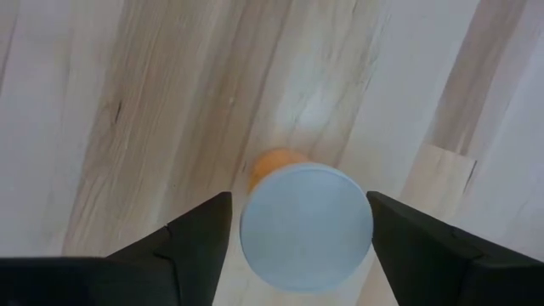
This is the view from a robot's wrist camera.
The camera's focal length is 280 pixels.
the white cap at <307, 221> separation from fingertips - 0.7 inches
